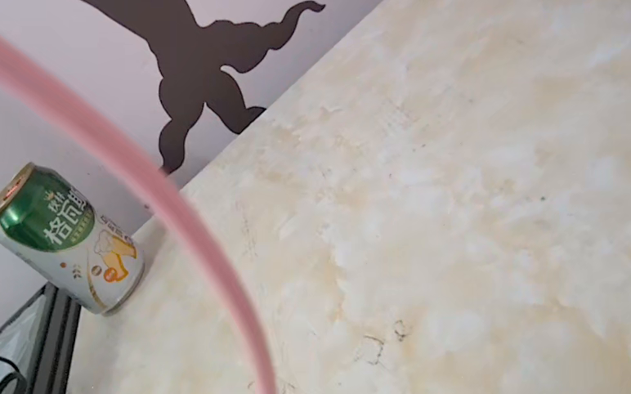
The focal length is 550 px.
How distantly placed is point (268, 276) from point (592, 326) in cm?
17.4

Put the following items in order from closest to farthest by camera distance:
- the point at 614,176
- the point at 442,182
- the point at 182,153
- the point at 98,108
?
the point at 614,176 < the point at 442,182 < the point at 98,108 < the point at 182,153

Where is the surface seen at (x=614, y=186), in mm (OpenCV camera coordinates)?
(106, -2, 222)

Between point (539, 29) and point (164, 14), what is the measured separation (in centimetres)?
32.0

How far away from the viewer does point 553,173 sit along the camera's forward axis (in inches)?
9.58

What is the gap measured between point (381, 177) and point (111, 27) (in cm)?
31.3

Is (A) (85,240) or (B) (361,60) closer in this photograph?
(A) (85,240)

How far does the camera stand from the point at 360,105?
0.380m

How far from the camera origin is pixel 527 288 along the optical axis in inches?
8.40

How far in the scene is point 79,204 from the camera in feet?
1.286

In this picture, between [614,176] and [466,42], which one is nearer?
[614,176]

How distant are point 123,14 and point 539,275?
16.36 inches

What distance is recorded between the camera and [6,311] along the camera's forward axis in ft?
1.886

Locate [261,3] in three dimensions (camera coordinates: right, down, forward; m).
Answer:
(-0.054, -0.163, 0.517)

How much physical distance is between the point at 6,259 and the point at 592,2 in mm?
550

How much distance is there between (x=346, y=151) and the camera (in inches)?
13.95

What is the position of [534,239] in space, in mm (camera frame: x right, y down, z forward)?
(81, 16, 227)

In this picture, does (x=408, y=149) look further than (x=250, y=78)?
No

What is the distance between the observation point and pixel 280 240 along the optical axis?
336 millimetres

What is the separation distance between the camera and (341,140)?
37.0cm

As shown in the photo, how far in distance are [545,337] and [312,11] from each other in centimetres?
40.1

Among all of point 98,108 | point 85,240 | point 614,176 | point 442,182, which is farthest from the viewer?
point 98,108

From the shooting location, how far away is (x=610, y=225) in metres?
0.212
